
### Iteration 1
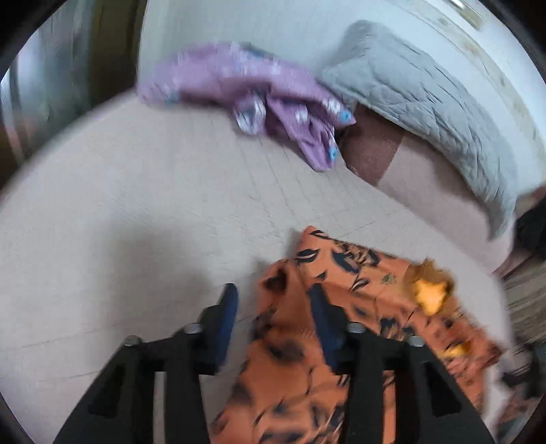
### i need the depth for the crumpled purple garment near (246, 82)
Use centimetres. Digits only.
28.2


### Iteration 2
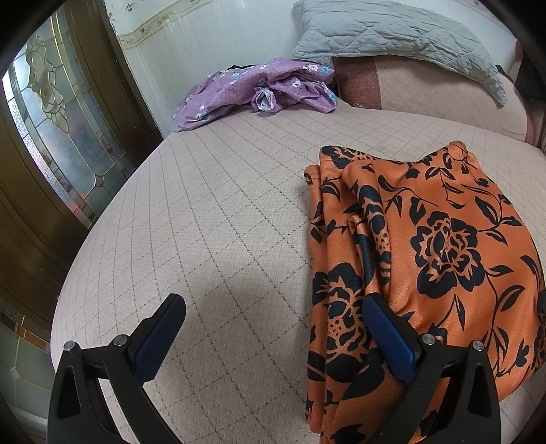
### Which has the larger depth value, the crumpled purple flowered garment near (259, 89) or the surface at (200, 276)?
crumpled purple flowered garment near (259, 89)

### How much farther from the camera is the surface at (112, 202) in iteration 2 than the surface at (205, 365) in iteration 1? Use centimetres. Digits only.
33.8

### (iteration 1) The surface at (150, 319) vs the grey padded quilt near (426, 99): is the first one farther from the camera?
no

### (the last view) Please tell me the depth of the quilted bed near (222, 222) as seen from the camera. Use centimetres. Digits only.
24.8

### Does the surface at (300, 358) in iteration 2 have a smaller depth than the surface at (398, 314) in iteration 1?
yes

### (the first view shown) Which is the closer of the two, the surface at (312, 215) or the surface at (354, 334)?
surface at (354, 334)

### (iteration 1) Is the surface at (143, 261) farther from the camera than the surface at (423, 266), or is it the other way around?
surface at (423, 266)

